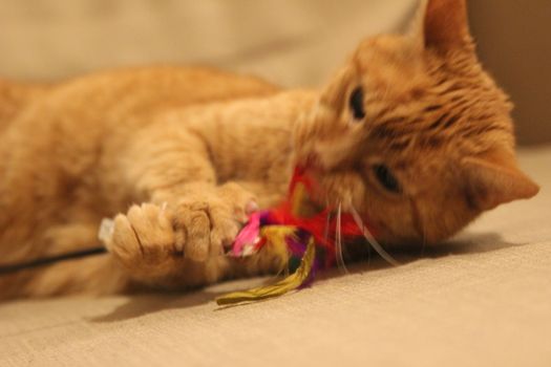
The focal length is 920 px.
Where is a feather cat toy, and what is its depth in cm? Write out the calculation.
Location: (298, 240)
Endpoints: (216, 299), (355, 211)
Size in pixels = sqrt((355 - 216)**2 + (299 - 211)**2) = 165 px
Actual size ~ 8.5 cm
Distance from the camera = focal length * actual size / size in pixels = 920 * 8.5 / 165 = 47.4 cm
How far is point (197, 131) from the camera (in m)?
0.55
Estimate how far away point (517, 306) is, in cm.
36.7
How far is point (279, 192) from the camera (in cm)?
52.0
